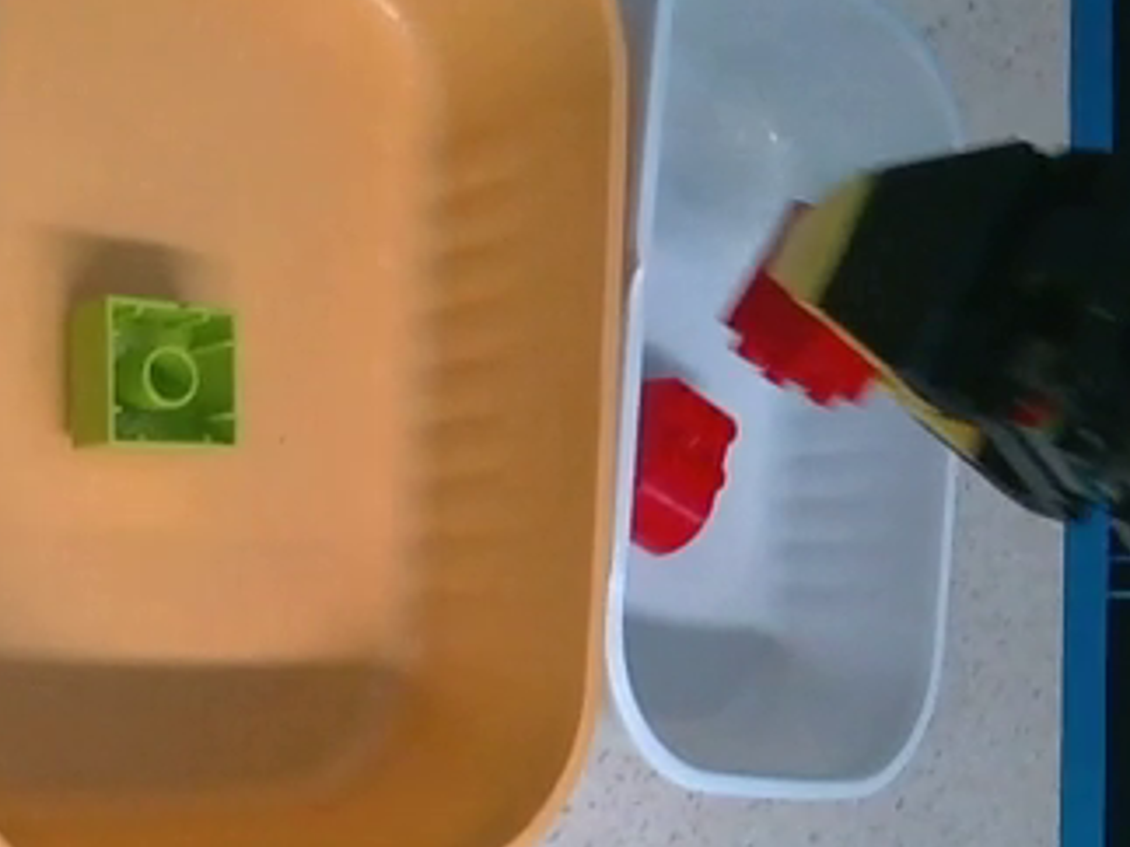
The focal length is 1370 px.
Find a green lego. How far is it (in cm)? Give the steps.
Pixel: (148, 362)
Endpoints: (68, 372), (232, 372)
Apparent size = 232 − 68 = 164 px
Real size ≈ 3.5 cm
Depth = focal length × real size / apparent size = 1370 × 3.5 / 164 = 29.2 cm
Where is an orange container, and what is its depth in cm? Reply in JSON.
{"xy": [288, 75], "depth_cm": 34.3}
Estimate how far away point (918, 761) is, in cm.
55.5
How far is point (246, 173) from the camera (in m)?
0.335
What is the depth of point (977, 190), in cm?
30.6
